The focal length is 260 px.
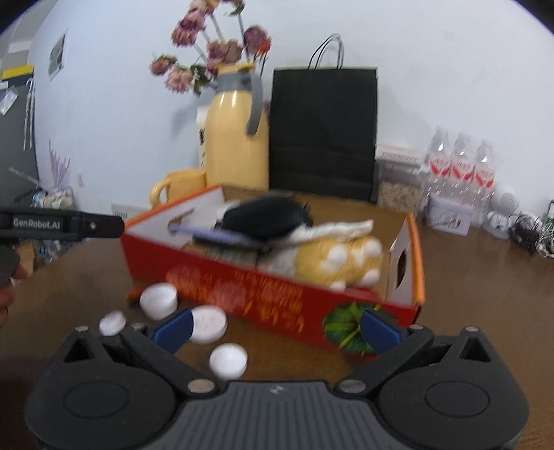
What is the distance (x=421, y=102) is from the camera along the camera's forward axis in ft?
1.59

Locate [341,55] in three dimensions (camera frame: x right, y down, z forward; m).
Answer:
(0.163, -0.501, 0.509)

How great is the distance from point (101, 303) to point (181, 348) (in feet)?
0.44

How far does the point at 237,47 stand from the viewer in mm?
434

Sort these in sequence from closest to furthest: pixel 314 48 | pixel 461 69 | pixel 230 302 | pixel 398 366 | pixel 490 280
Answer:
pixel 398 366 < pixel 230 302 < pixel 490 280 < pixel 461 69 < pixel 314 48

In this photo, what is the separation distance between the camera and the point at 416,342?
7.3cm

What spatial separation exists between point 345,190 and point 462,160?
31.0 cm

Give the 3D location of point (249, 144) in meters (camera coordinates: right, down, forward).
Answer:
(-0.057, -0.207, 0.475)

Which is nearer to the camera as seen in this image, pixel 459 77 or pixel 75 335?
pixel 75 335

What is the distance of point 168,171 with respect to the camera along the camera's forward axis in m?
0.90

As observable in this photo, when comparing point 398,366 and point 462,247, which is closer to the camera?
point 398,366

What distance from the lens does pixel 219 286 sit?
0.23 metres

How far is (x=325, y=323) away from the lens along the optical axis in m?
0.19

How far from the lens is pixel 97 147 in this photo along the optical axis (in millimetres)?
1040

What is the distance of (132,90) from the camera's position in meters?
0.81

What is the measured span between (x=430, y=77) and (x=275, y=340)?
26.43 inches

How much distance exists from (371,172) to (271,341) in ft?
1.44

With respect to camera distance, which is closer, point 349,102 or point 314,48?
point 349,102

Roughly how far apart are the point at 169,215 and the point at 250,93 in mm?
300

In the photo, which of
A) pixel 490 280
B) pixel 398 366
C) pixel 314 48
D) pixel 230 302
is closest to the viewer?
pixel 398 366

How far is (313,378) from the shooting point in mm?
183

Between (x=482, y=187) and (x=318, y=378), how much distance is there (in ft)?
1.93

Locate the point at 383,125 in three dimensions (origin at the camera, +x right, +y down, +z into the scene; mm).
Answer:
(265, -315, 556)
